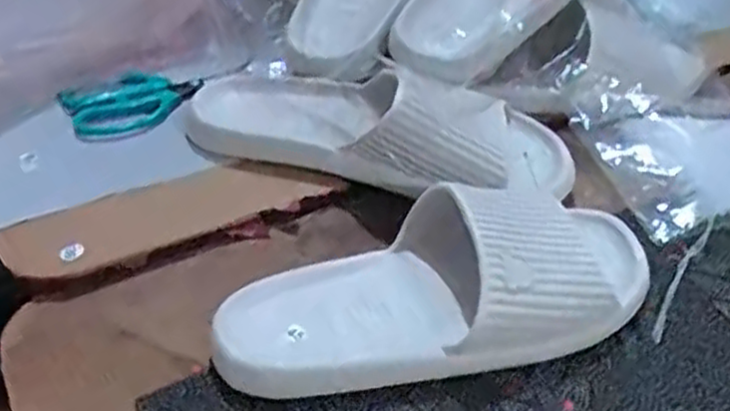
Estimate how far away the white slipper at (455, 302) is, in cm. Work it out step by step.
Edge pixels: (212, 319), (644, 252)
Physical size across the line of sight ~ 25.6 cm
Size in pixels = sqrt((644 - 212)**2 + (319 - 252)**2) = 437 px
Focal length ~ 780 px
Depth = focal length * physical size / size in pixels = 780 * 25.6 / 437 = 45.7 cm
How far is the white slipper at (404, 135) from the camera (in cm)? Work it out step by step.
Edge pixels: (202, 86), (576, 172)
Physical size across the line of sight ~ 28.5 cm
Size in pixels = sqrt((576 - 202)**2 + (172 - 86)**2) = 384 px
Depth = focal length * physical size / size in pixels = 780 * 28.5 / 384 = 57.9 cm
